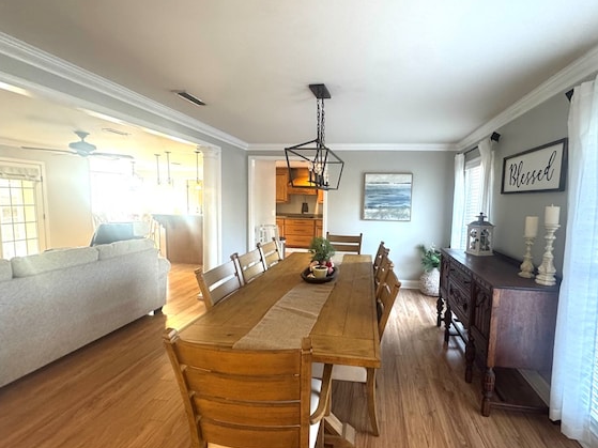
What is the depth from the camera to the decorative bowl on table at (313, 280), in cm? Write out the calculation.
Edges: (300, 275), (336, 275)
True size across the view: about 28.1 cm
Size in pixels = 336 - 300 = 36 px
Focal length: about 290 px
Distance = focal length * true size / size in pixels = 290 * 28.1 / 36 = 226.4 cm
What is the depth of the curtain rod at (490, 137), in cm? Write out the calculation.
Edges: (462, 150), (501, 136)
True size across the view: about 42.2 cm
Size in pixels = sqrt((501 - 462)^2 + (150 - 136)^2) = 41 px
Distance = focal length * true size / size in pixels = 290 * 42.2 / 41 = 298.5 cm
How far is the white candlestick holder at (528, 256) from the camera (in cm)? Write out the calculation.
Edges: (528, 238), (525, 278)
True size across the view: about 29.2 cm
Size in pixels = sqrt((528 - 525)^2 + (278 - 238)^2) = 40 px
Distance = focal length * true size / size in pixels = 290 * 29.2 / 40 = 211.7 cm
